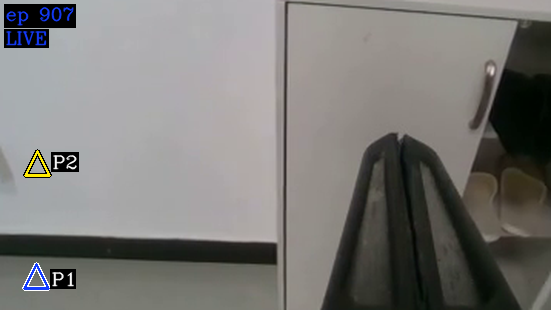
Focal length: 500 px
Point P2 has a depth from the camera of 1009 mm.
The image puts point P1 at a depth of 1137 mm.
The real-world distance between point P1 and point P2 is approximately 280 mm.
